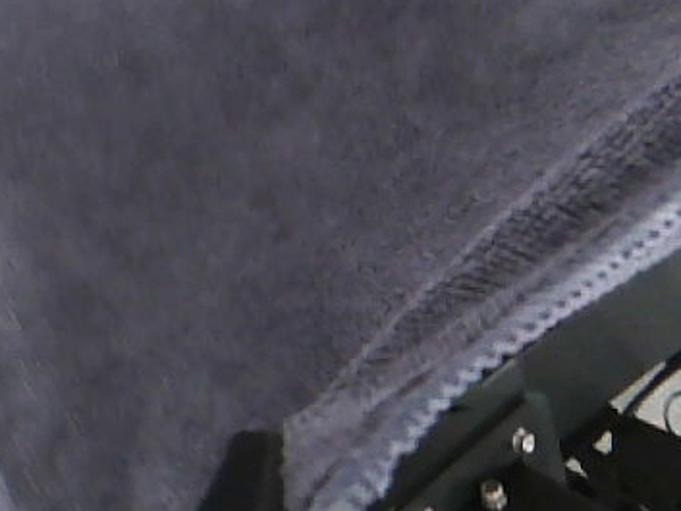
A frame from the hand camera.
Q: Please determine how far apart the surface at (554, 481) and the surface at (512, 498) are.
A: 0.017 m
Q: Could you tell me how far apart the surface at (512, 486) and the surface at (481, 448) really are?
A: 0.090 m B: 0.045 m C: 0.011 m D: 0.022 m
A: D
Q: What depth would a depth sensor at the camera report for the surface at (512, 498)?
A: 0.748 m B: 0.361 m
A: B
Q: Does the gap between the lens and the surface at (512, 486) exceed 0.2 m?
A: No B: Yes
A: B
